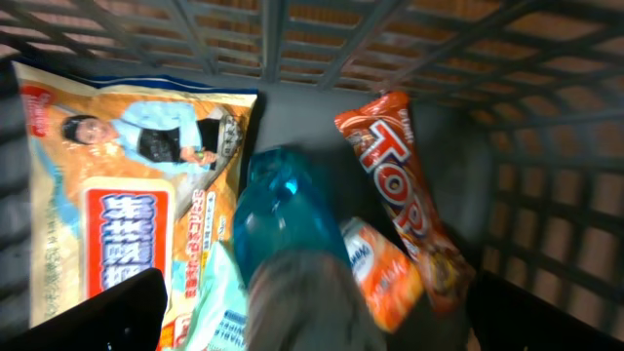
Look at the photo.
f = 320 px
Along the gripper's own axes, the red label near column 37, row 97 is offset from the fingertips by 5.9 in to the left, 1.4 in up and 4.0 in forward.
Measured at the fingertips, my distance to the snack bag near column 373, row 126 is 5.8 in.
